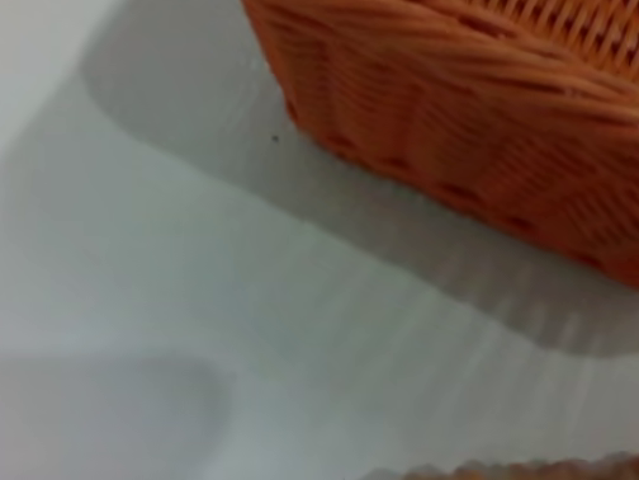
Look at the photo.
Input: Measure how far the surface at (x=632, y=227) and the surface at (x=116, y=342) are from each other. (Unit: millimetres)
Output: about 131 millimetres
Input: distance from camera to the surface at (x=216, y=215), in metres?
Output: about 0.226 metres
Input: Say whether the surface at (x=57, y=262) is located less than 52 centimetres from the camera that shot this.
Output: yes
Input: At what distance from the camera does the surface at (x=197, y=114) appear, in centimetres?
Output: about 24.0 centimetres
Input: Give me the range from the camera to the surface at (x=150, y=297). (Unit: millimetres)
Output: about 213 millimetres
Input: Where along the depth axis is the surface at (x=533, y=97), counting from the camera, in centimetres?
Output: about 13.9 centimetres
